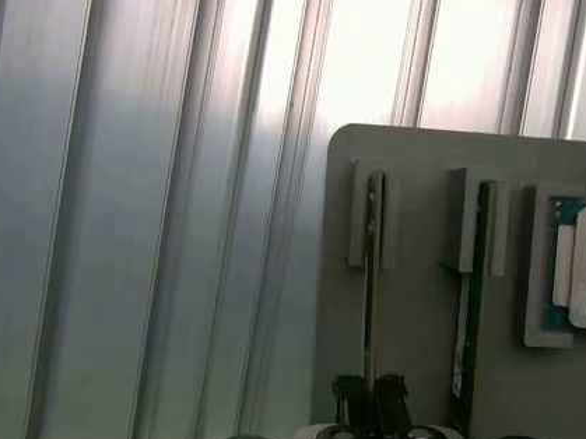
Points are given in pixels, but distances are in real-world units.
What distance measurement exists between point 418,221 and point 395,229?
20 millimetres

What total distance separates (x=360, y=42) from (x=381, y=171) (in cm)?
5.6

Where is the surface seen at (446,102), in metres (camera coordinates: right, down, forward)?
(0.059, -0.044, 0.206)

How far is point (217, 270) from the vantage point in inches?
8.30

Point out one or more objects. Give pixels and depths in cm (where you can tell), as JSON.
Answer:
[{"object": "grey holder tray", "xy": [423, 165], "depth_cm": 19.9}, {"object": "ram", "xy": [371, 283]}]

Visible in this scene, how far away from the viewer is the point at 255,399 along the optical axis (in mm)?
211

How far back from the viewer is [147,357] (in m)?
0.213

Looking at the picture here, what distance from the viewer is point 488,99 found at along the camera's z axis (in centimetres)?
20.5

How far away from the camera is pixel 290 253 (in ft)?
0.685

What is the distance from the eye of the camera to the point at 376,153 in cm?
20.1

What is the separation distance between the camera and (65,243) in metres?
0.214

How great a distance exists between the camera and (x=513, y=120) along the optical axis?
0.205m

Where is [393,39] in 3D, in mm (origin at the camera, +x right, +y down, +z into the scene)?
(38, -68, 206)

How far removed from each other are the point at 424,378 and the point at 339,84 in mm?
114

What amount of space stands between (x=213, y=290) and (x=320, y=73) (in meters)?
0.091
